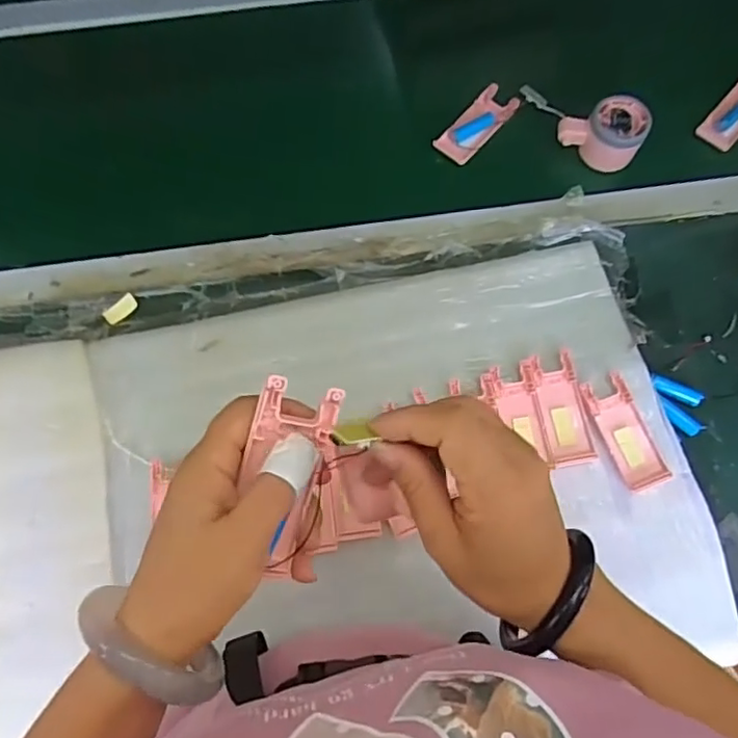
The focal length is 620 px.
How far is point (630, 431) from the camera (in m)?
0.551
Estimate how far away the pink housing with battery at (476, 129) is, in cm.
67.0
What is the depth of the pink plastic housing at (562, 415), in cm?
57.0
